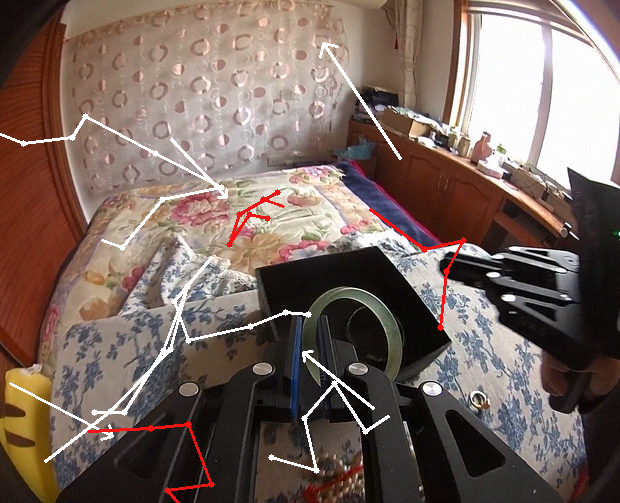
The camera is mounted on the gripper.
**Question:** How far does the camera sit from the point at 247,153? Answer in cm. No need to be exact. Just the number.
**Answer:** 177

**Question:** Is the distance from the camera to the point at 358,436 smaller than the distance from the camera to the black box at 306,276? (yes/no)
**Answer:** Yes

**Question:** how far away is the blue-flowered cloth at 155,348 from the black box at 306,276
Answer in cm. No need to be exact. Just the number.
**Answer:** 17

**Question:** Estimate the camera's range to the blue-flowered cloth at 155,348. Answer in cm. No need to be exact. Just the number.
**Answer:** 19

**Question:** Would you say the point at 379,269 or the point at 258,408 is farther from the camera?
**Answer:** point at 379,269

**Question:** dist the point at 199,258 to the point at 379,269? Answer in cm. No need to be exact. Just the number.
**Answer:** 59

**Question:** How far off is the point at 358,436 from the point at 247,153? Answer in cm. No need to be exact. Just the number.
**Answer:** 200

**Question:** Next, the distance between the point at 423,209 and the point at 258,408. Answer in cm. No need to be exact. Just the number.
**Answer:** 164

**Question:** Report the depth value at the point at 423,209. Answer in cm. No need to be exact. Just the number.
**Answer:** 145

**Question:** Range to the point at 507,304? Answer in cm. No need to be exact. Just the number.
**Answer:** 11

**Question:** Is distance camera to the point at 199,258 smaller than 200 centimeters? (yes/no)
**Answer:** Yes

